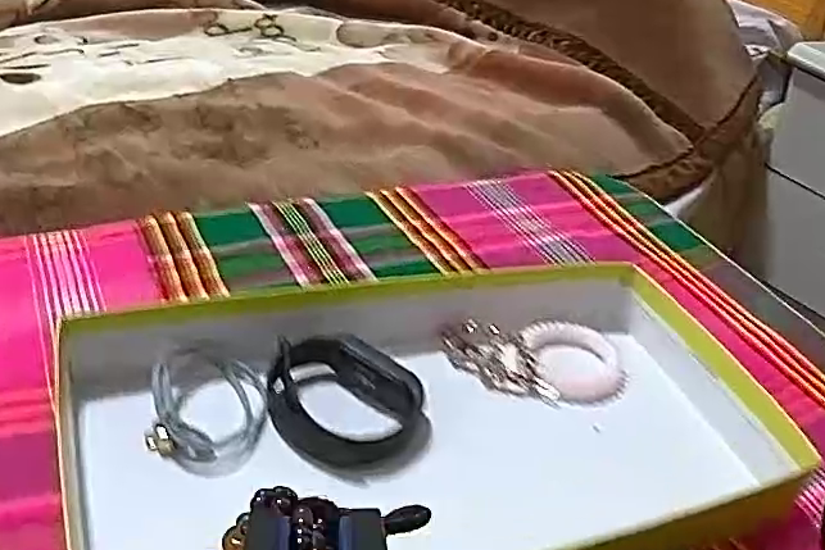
Between the brown blanket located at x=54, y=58 and the black wristband, the greater distance from the camera belongs to the brown blanket.
Side to side, the width of the black wristband is about 2.4 inches.
From where the picture was taken, the yellow-rimmed white tray is about 11.5 inches away.
